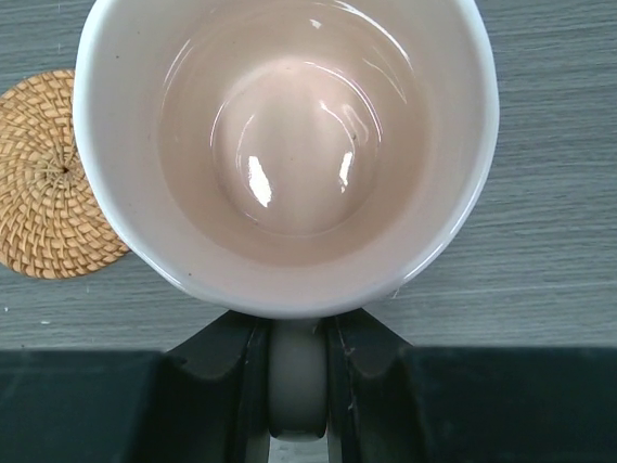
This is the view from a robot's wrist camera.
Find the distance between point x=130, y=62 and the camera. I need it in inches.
3.7 inches
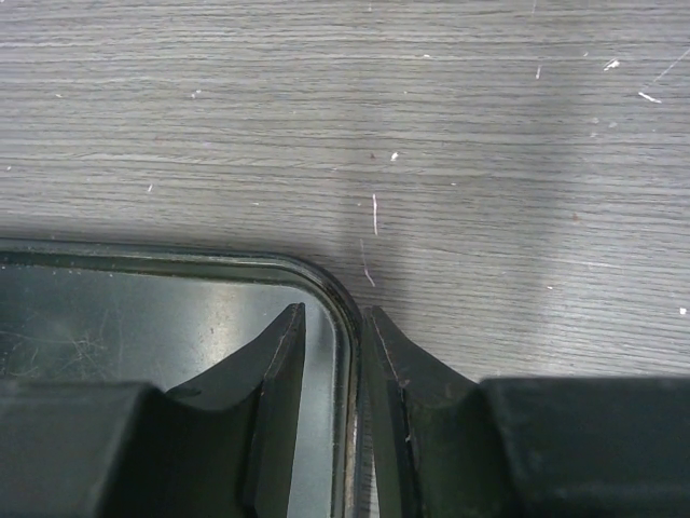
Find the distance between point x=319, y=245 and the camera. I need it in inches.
7.2 inches
